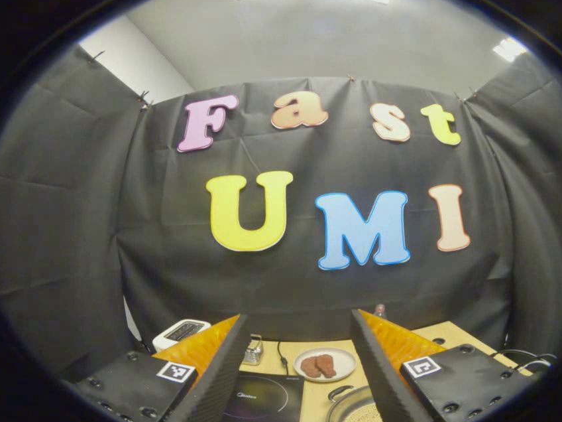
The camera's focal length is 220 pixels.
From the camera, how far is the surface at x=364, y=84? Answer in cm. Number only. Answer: 86.4
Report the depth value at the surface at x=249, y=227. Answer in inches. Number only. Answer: 32.0
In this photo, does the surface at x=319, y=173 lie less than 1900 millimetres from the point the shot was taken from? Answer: yep
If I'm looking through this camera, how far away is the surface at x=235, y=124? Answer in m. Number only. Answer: 0.889
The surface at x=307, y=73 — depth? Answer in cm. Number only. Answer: 192.6
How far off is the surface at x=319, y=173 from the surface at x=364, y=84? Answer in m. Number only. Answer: 0.666
